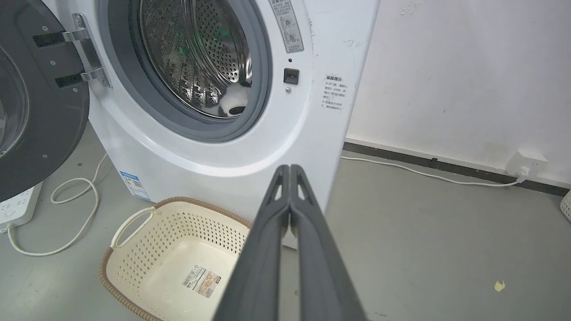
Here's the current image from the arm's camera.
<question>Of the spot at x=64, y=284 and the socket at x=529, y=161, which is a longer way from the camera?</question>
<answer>The socket at x=529, y=161, it's more distant.</answer>
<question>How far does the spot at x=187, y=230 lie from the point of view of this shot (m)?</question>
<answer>Looks like 0.610 m.</answer>
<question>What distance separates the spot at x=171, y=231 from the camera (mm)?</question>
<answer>Maybe 593 mm.</answer>
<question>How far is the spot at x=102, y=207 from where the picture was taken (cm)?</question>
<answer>About 73.5 cm from the camera.</answer>
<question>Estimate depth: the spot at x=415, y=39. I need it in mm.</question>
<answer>It's roughly 684 mm from the lens.</answer>
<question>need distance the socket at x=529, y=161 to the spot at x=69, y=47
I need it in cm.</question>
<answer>approx 142.8 cm</answer>
